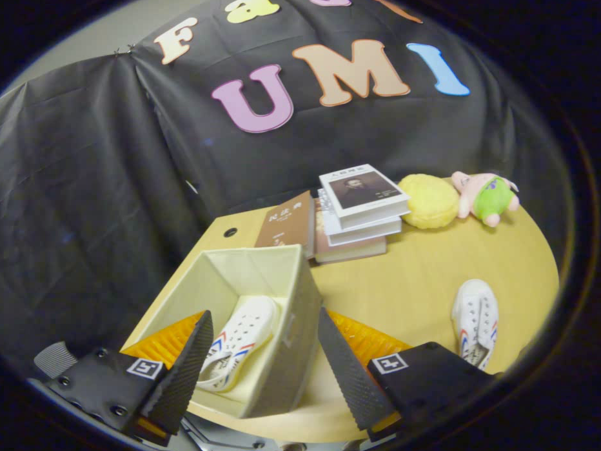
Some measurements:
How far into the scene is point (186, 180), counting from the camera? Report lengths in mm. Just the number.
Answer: 925
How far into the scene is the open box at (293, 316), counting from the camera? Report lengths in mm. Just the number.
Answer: 220
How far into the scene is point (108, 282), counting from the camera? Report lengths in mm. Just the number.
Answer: 534
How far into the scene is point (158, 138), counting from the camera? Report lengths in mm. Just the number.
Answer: 760
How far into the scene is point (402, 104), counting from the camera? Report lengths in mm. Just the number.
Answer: 591
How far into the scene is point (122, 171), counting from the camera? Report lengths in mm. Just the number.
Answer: 611
